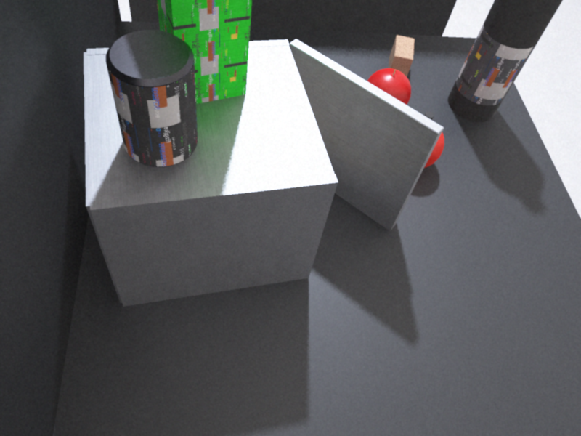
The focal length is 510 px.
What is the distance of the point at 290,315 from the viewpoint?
0.660 metres

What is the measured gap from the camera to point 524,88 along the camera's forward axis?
2.389 m

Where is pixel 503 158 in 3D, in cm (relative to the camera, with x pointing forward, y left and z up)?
(86.8, -35.9, 10.0)

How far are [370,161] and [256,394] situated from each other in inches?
12.92

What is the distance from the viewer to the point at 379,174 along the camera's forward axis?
69.0 cm

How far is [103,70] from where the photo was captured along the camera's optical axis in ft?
1.906

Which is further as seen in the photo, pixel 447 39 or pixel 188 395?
pixel 447 39

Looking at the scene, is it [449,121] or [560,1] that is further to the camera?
[449,121]

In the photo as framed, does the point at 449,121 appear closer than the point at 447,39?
Yes

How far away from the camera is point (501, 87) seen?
33.44 inches

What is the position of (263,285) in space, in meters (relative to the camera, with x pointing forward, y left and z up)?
(0.679, 0.035, -0.090)

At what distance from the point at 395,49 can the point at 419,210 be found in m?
0.324

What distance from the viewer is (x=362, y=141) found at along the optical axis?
2.207ft

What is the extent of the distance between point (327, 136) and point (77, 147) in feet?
1.074

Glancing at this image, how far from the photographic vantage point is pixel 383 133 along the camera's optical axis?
0.640 meters

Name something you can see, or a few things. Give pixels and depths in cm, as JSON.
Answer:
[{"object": "can", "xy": [154, 96], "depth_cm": 43.2}, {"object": "box", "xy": [401, 54], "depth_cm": 91.6}]

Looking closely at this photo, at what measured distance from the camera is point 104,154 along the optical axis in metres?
0.512

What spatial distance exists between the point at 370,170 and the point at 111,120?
337mm
